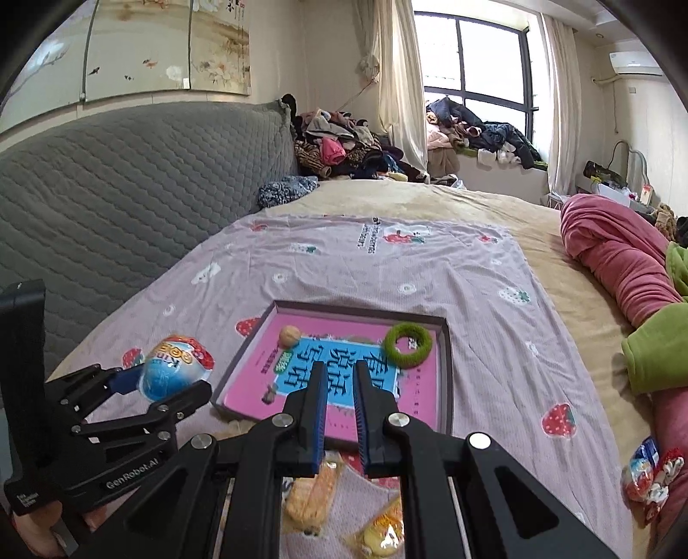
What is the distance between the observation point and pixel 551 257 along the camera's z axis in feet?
2.080

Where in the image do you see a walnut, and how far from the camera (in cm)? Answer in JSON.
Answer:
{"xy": [289, 336], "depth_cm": 40.4}

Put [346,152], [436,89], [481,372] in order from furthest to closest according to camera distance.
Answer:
[436,89], [346,152], [481,372]

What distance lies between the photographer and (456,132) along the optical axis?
2064mm

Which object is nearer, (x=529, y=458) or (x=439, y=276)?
(x=529, y=458)

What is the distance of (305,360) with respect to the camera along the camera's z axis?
39.2 centimetres

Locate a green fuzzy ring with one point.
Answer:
(407, 346)

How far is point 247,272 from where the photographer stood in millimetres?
607

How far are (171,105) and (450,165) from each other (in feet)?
7.856

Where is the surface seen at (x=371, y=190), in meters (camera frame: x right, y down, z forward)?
(0.154, -0.576, 1.290)

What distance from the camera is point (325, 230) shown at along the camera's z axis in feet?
2.560

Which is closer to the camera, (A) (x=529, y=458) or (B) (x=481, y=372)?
(A) (x=529, y=458)

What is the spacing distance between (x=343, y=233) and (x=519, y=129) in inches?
127.28

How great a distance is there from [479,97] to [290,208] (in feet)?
9.711

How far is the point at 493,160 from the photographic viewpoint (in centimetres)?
205.6

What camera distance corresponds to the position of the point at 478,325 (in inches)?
16.46

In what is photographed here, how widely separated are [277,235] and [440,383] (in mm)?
629

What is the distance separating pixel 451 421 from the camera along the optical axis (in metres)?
0.263

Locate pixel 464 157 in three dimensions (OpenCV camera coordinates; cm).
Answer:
(122.5, -142.7, 214.6)
